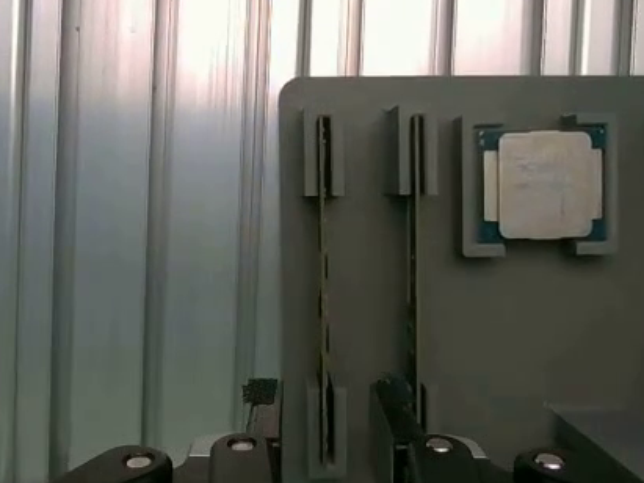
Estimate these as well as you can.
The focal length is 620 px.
Q: For this image, determine the depth of the spot at pixel (525, 11). Use a full sentence.
A: The camera sees the spot at pixel (525, 11) at a depth of 0.269 m.
Q: the camera and the spot at pixel (437, 383) more than 0.6 m apart? Write 1 for yes and 0 for no.
A: 0
Q: Report the depth value at the spot at pixel (204, 177). Use a full sentence.
A: From where the picture was taken, the spot at pixel (204, 177) is about 0.261 m away.
Q: Less than 0.61 m between the lens and the spot at pixel (298, 428)? Write 1 for yes and 0 for no.
A: 1
